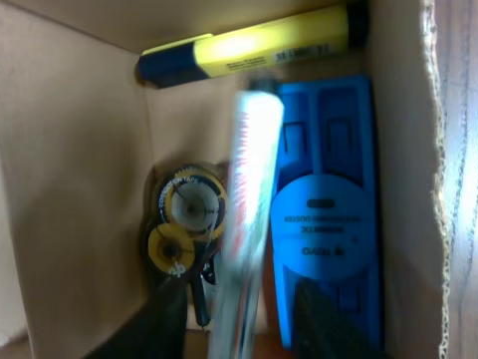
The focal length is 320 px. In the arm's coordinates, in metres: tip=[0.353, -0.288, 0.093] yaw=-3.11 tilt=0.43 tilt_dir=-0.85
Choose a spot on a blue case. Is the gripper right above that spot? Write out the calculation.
Blue case: at (325, 215)
Where the gripper would land: (234, 294)
Gap right in the picture ≈ 0.023 m
Gap up in the picture ≈ 0.009 m
Picture right, in the arm's axes = (cos(yaw), sin(yaw)) = (cos(-3.11), sin(-3.11)) = (-1.000, -0.032)
Picture up, in the arm's axes = (-sin(yaw), cos(yaw)) = (0.032, -1.000)
Move = gap right × picture right + gap up × picture up = 0.023 × (-1.000, -0.032) + 0.009 × (0.032, -1.000) = (-0.023, -0.010) m
Goal = tip + move = (0.353, -0.288) + (-0.023, -0.010) = (0.330, -0.298) m
Distance to move = √((-0.023)² + (-0.010)²) = 0.025 m
Lined up (within 0.02 m)? 0.025 ≥ 0.02, so no
